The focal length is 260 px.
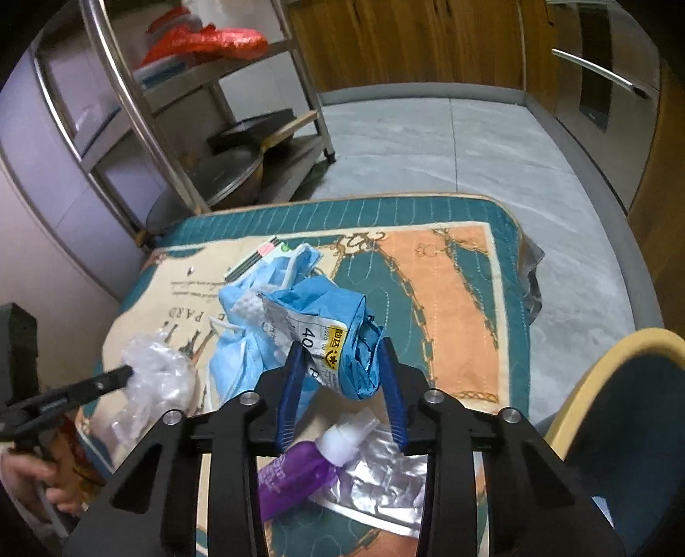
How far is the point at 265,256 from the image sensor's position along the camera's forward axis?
24.8cm

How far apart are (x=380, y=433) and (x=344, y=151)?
94.0cm

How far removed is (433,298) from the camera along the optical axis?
0.195 meters

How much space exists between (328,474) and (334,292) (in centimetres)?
10.3

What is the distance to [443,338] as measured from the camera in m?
0.175

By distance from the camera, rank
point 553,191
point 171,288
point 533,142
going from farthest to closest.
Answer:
point 533,142 → point 553,191 → point 171,288

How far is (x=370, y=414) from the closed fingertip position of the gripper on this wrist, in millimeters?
39

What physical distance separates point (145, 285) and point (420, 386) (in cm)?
39.9

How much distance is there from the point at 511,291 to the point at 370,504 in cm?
18.0

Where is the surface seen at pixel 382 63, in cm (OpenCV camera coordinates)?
(20.5, -117.6, 103.6)

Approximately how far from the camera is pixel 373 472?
12.5 cm

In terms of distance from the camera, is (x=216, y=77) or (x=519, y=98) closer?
(x=216, y=77)

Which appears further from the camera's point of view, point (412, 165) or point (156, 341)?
point (412, 165)

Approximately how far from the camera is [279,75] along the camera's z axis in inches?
37.70

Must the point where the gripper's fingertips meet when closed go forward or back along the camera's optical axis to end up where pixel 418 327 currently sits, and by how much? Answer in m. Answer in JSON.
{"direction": "forward", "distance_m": 0.056}

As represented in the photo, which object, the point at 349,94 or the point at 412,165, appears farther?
the point at 349,94

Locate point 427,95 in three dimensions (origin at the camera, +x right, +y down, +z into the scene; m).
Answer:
(0.452, -1.025, 1.121)

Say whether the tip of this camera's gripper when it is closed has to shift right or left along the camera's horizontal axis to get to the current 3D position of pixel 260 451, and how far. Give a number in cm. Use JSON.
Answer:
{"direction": "left", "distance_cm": 2.5}

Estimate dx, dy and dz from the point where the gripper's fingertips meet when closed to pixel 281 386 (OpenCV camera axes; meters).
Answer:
(-0.022, -0.001, -0.045)

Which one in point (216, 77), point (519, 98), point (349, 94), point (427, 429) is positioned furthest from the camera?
point (349, 94)

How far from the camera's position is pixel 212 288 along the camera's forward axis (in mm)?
270

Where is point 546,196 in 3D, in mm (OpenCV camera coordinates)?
(549, -239, 532)

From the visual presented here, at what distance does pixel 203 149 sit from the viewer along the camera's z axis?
72.2 centimetres

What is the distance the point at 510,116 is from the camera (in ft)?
2.832

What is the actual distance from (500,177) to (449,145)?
24.1 centimetres

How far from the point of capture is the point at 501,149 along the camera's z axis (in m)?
0.701

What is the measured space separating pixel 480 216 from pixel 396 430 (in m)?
0.222
